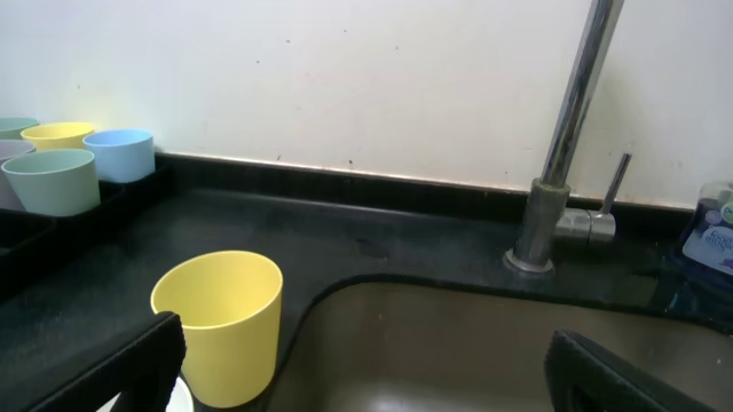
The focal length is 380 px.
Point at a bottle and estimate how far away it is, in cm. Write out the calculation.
Location: (703, 251)
Opposite edges: (703, 185), (703, 279)
Span in pixels = 279 - 185 = 94 px
Real span ≈ 10.2 cm
Depth = focal length · real span / span in pixels = 380 · 10.2 / 94 = 41.2 cm
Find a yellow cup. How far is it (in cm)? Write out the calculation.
Location: (220, 290)
Opposite edges: (200, 257), (263, 388)
Span in pixels = √((263 - 200)² + (388 - 257)²) = 145 px
Real span ≈ 9.8 cm
Depth = focal length · real span / span in pixels = 380 · 9.8 / 145 = 25.7 cm
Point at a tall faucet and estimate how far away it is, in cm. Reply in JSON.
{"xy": [551, 221], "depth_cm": 36.9}
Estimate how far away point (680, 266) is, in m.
0.41
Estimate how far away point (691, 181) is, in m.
0.46
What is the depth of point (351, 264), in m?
0.39
